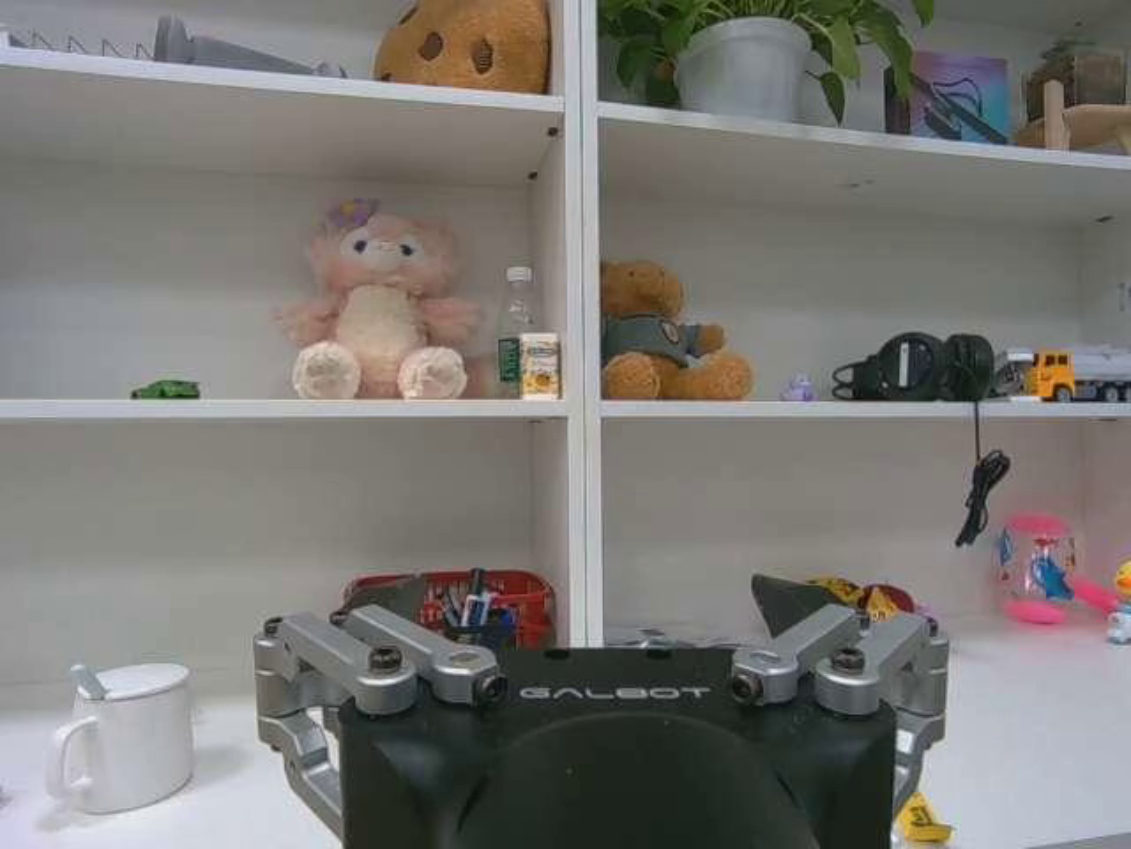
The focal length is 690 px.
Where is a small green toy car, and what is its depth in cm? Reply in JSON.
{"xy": [168, 391], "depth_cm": 72.4}
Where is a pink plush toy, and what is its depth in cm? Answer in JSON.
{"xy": [375, 326], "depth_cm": 82.6}
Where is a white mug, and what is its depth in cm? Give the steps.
Location: (129, 733)
Opposite edges: (121, 667), (121, 812)
Apparent size = 812 - 667 = 145 px
Physical size ≈ 11.6 cm
Depth = focal length · physical size / apparent size = 690 · 11.6 / 145 = 55.2 cm
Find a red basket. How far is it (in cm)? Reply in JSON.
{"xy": [455, 607], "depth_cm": 76.6}
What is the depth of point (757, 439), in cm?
108.9
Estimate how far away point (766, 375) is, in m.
1.094
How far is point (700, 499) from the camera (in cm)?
107.0
